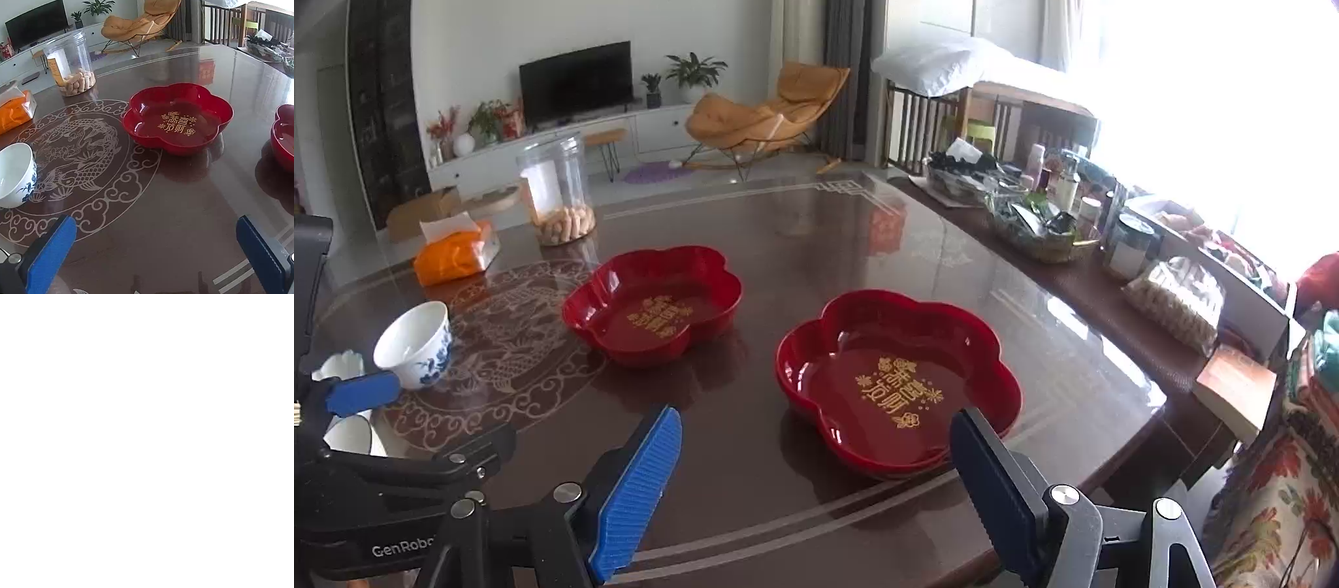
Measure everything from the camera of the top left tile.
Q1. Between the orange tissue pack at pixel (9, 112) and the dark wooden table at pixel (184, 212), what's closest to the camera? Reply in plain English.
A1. For the orange tissue pack at pixel (9, 112) versus the dark wooden table at pixel (184, 212), closer to the camera is the dark wooden table.

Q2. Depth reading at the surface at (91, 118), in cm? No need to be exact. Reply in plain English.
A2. The surface at (91, 118) sits 39 centimeters from the camera.

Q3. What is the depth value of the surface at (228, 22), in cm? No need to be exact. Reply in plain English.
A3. The photo places the surface at (228, 22) at a depth of 176 centimeters.

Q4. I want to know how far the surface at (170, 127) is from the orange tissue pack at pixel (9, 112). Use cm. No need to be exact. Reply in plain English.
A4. The straight-line distance between the surface at (170, 127) and the orange tissue pack at pixel (9, 112) is 40 centimeters.

